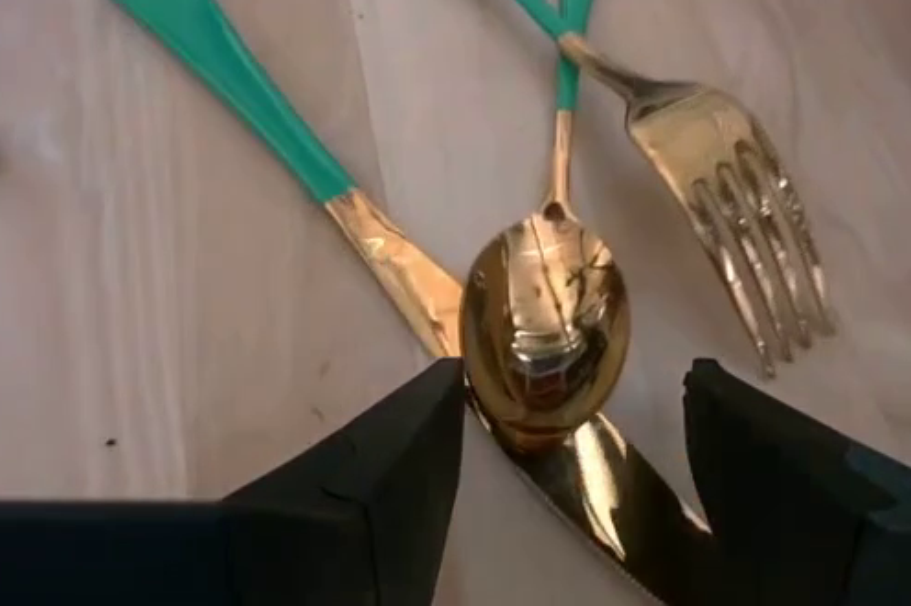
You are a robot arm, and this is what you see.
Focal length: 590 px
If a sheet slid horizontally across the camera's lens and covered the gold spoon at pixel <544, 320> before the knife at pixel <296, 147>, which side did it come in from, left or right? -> Right
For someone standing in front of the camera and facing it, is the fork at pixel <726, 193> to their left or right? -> Left
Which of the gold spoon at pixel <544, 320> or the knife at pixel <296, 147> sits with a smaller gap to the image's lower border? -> The gold spoon
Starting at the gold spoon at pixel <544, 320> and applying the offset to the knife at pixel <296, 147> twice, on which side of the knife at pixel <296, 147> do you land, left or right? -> Left
